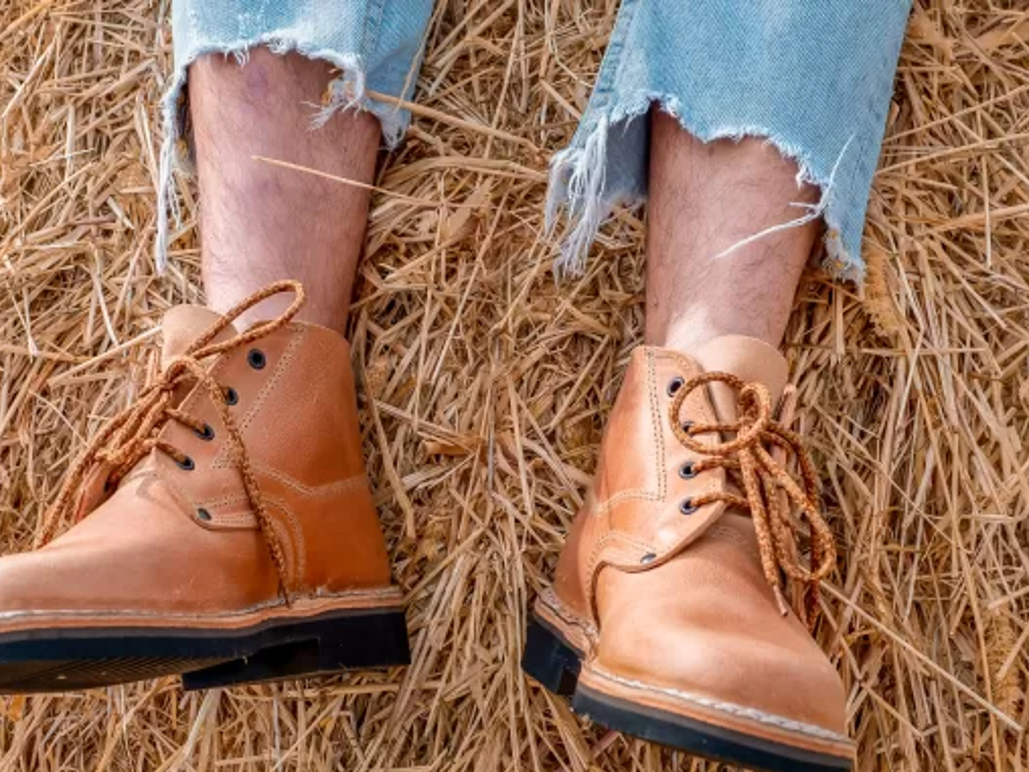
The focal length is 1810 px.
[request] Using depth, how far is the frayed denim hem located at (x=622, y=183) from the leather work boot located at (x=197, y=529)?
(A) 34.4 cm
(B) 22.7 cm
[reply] (A)
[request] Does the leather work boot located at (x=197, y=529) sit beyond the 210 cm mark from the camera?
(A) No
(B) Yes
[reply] (A)
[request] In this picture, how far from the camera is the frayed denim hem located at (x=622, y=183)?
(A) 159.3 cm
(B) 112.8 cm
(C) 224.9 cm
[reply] (B)
